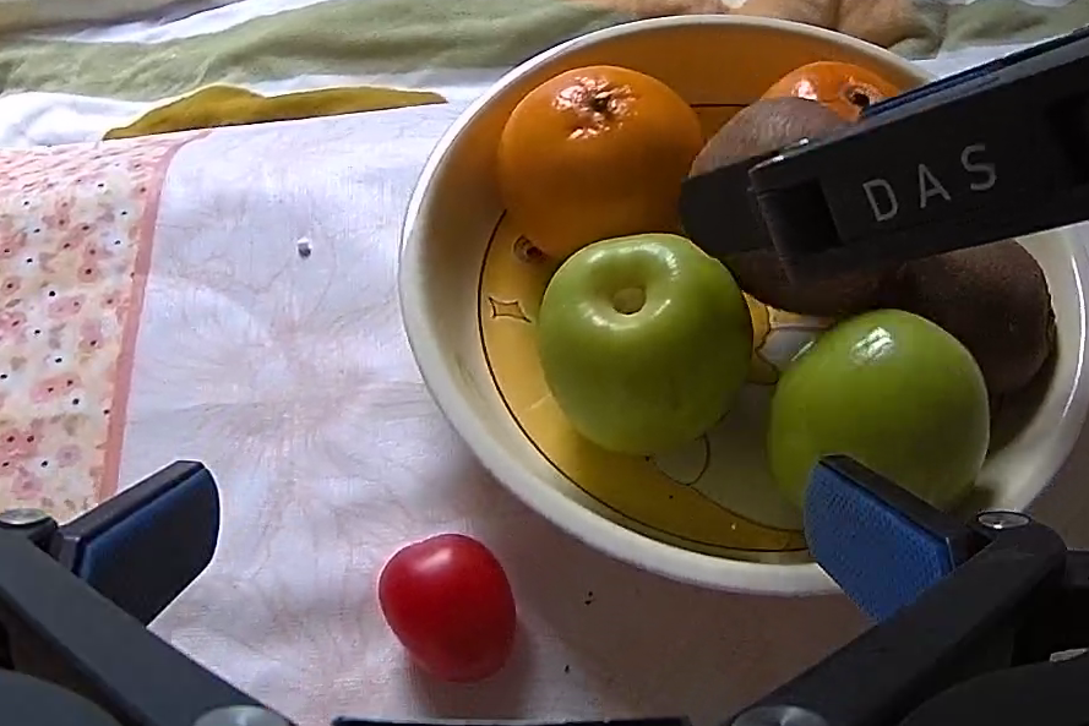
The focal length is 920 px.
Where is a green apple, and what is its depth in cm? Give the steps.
Location: (643, 326)
Edges: (628, 236), (663, 450)
Size in pixels = sqrt((663 - 628)**2 + (450 - 236)**2) = 217 px
Actual size ~ 5.2 cm
Depth = focal length * actual size / size in pixels = 920 * 5.2 / 217 = 22.0 cm
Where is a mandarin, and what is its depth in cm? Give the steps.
Location: (595, 154)
Edges: (499, 183), (700, 128)
Size in pixels = sqrt((700 - 499)**2 + (183 - 128)**2) = 208 px
Actual size ~ 5.9 cm
Depth = focal length * actual size / size in pixels = 920 * 5.9 / 208 = 26.1 cm
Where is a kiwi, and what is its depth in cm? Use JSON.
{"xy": [990, 291], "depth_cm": 22.1}
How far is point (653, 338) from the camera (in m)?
0.208
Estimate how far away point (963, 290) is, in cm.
22.0
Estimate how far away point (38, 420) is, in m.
0.261
